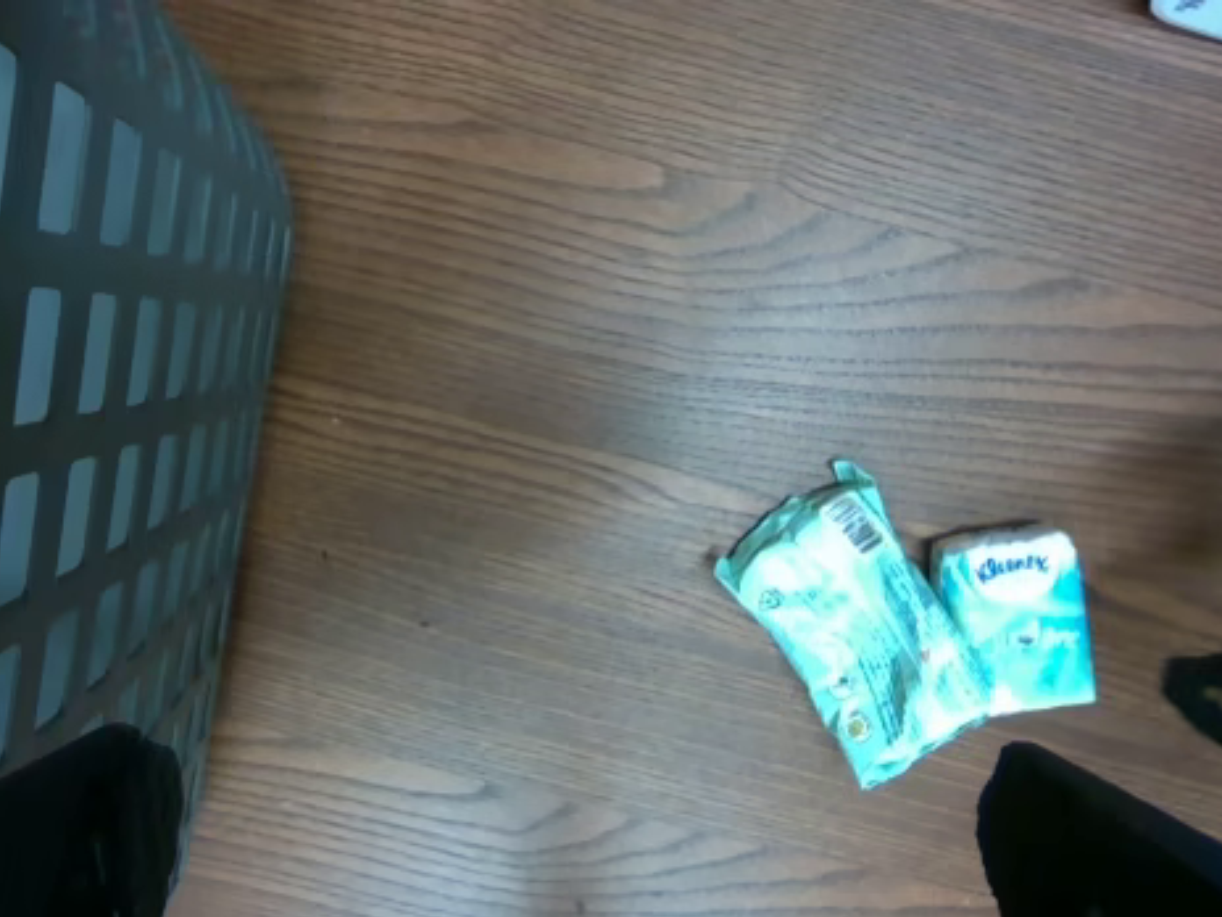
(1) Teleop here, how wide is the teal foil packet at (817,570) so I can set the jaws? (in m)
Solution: Around 0.064 m across.
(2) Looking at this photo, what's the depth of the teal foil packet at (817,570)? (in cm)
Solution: 35.7 cm from the camera.
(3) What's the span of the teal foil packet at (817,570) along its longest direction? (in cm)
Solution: About 11.7 cm, I think.
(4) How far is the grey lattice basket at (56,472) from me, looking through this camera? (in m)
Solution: 0.174 m, roughly.
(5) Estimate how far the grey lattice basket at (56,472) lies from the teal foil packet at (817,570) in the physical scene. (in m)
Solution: I'd say 0.280 m.
